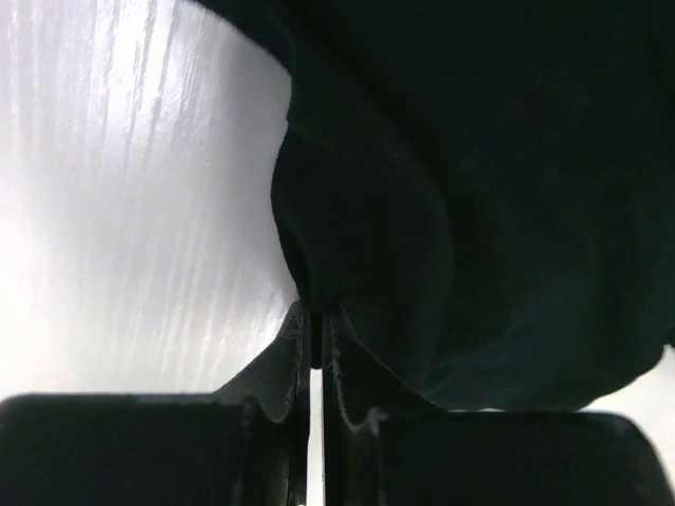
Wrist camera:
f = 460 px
the spot at pixel column 539, row 450/the black t-shirt at pixel column 499, row 211 closer to camera ... the spot at pixel column 539, row 450
the spot at pixel column 473, row 377 ↔ the black t-shirt at pixel column 499, row 211 distance ... 71 mm
camera range to the spot at pixel column 648, row 336 ... 166 mm
distance from camera to the spot at pixel column 670, row 160 ... 131 mm
